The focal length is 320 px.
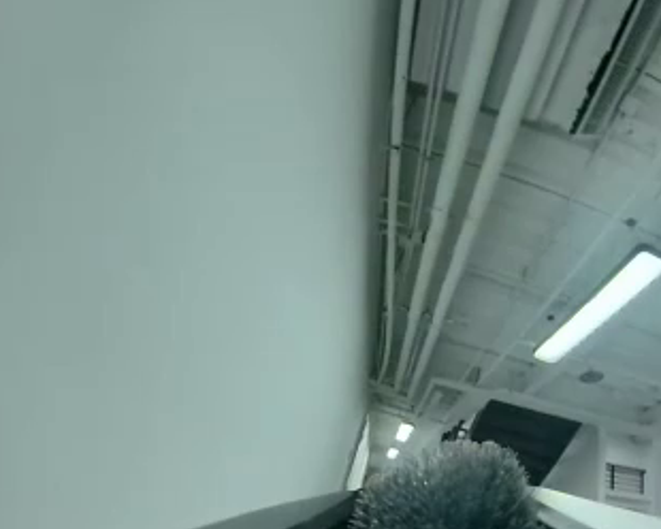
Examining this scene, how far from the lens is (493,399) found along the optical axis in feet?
9.336

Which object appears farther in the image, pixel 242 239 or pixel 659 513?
pixel 659 513

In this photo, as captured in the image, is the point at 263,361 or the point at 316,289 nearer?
the point at 263,361

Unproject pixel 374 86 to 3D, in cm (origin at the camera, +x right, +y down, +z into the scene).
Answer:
(12.8, -65.0, 114.7)

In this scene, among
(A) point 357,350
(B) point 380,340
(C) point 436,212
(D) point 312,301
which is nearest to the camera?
(D) point 312,301

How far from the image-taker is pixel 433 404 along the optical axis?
3.295m

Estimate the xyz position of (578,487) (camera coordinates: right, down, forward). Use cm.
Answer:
(256.2, 234.9, 219.9)

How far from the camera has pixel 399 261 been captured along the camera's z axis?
1.903 meters

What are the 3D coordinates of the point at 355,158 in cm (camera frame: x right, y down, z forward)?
(7.8, -38.4, 119.2)

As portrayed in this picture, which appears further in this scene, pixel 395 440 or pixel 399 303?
pixel 395 440

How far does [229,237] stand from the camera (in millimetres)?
624

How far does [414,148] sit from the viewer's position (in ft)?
4.815

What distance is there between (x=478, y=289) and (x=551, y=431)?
2.254 m

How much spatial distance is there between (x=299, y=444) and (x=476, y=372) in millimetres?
2242

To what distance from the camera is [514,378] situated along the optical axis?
2691 millimetres

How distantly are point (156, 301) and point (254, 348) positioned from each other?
1.197 ft

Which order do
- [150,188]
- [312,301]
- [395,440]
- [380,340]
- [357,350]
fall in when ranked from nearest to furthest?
[150,188] < [312,301] < [357,350] < [380,340] < [395,440]

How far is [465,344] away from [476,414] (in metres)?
1.201

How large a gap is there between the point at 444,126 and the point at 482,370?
2.354 m

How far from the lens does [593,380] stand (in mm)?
1736

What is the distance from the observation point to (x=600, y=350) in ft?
6.383

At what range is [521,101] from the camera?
3.101ft

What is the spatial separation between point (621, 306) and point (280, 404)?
5.652 ft
